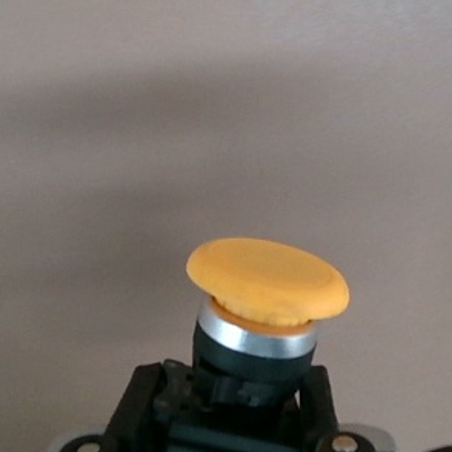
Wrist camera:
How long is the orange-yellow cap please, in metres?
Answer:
0.041m.
